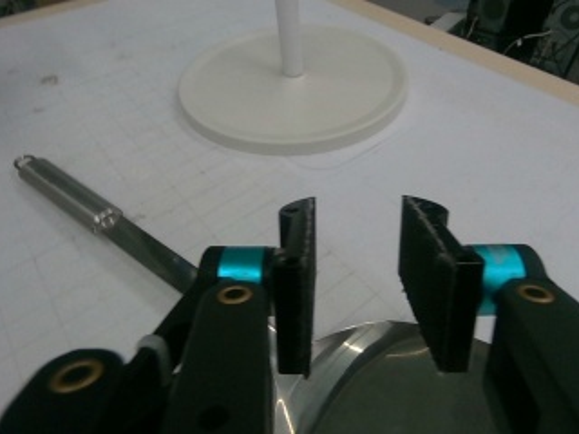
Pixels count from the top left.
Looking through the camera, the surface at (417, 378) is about 16.9 centimeters away.
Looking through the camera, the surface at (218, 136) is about 31.0 centimeters away.
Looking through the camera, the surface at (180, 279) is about 21.5 centimeters away.
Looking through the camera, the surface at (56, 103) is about 37.7 centimeters away.
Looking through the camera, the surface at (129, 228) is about 24.6 centimeters away.
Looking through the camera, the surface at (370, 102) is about 32.1 centimeters away.
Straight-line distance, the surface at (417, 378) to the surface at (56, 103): 38.3 centimeters.
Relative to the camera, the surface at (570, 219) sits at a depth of 23.9 centimeters.
